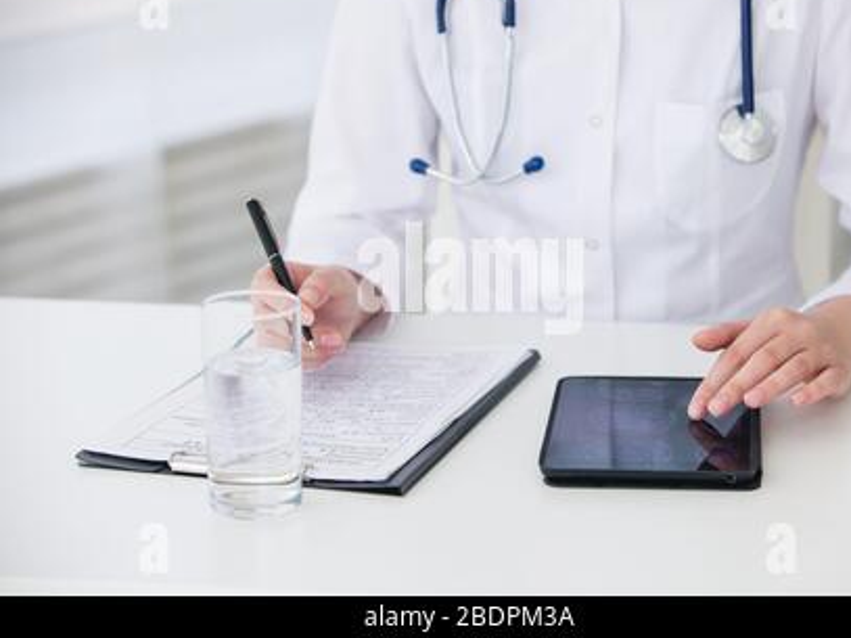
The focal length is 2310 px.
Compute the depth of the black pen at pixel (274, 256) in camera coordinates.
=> 5.5 feet.
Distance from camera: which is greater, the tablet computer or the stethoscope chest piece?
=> The stethoscope chest piece.
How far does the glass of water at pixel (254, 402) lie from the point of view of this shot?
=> 4.9 feet.
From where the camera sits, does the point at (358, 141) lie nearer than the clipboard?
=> Nope.
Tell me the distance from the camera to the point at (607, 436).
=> 5.1 feet.
